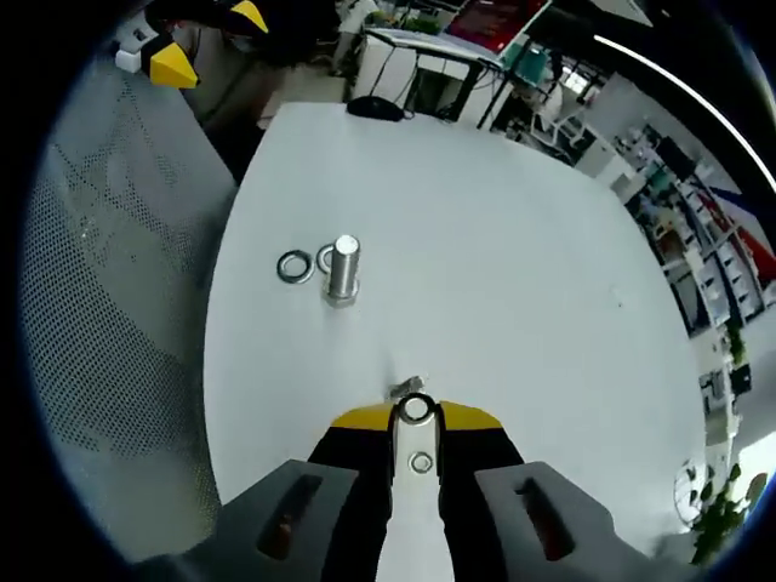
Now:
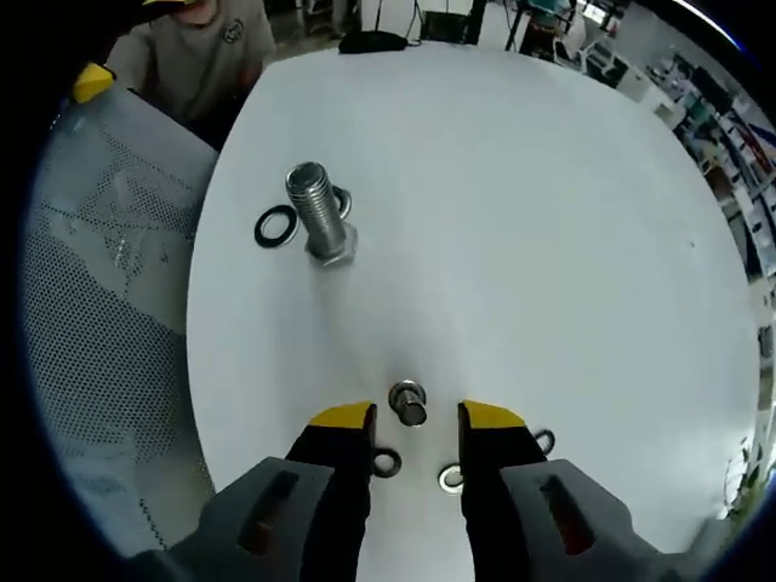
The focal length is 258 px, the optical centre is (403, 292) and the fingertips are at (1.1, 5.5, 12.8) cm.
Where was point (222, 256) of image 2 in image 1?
[244, 282]
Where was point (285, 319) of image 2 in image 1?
[300, 341]
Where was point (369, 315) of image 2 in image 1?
[365, 345]
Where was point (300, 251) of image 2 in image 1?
[314, 290]
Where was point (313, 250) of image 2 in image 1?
[329, 292]
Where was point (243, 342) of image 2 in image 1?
[261, 356]
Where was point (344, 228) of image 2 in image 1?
[354, 279]
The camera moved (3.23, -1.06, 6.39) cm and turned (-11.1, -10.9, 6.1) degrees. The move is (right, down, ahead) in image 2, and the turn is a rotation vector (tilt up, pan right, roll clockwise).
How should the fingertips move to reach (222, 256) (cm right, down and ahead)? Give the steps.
In image 1: (244, 282)
Lens distortion: too large to triangulate
Depth by eye ≈ 16.3 cm
Right of the camera ≈ -14.1 cm
Down from the camera ≈ -2.8 cm
Offset = (right, down, depth) − fingertips = (-14.1, -2.8, 16.3) − (1.1, 5.5, 12.8) = (-15.2, -8.3, 3.5) cm
Between the fingers? no
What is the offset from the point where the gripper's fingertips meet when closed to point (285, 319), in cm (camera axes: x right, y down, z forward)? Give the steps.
In image 1: (300, 341)
Lens distortion: small
Without the rotation = (300, 341) rotated by (11.1, 10.9, -6.1) degrees = (358, 297)
Shift in x = 358 − 285 = 73 px
Pixels from centre = 358 − 403 = -45 px
Depth = (focal length × move right − pixels from centre × move ahead) ÷ shift = (258 × 3.23 − (-45) × 6.39) ÷ 73 = (833.34 − (-287.55)) ÷ 73 = 1120.89 ÷ 73 = 15.4 cm
Right of the camera ≈ -7.6 cm
Down from the camera ≈ 1.7 cm
Offset = (right, down, depth) − fingertips = (-7.6, 1.7, 15.4) − (1.1, 5.5, 12.8) = (-8.7, -3.8, 2.6) cm
Between the fingers? no
